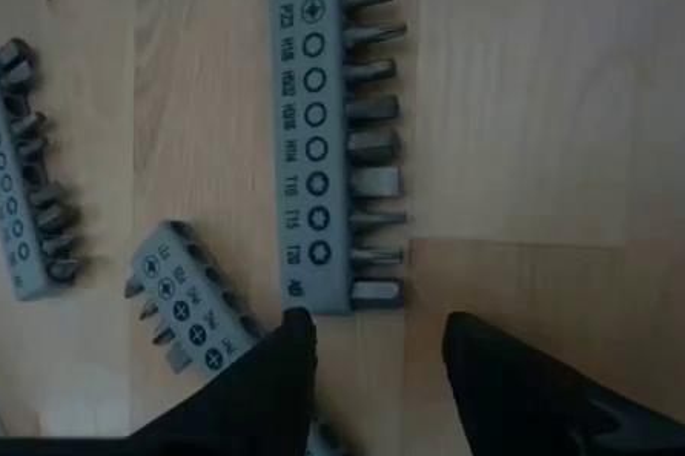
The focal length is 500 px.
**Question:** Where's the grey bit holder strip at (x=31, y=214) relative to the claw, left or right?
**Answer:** left

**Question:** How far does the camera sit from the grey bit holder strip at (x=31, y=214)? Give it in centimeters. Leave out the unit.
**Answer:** 15.9

